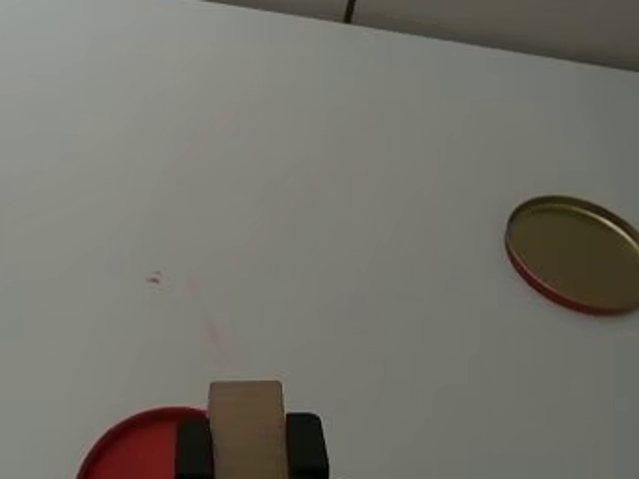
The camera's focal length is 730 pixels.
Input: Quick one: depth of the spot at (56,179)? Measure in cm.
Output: 32.0 centimetres
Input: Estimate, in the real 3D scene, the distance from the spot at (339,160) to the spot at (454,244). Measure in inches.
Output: 2.7 inches
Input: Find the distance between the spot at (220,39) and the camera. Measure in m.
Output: 0.404 metres
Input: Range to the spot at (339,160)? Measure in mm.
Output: 362 millimetres
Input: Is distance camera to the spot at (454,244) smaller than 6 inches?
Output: no
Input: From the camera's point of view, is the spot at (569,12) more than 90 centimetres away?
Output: no
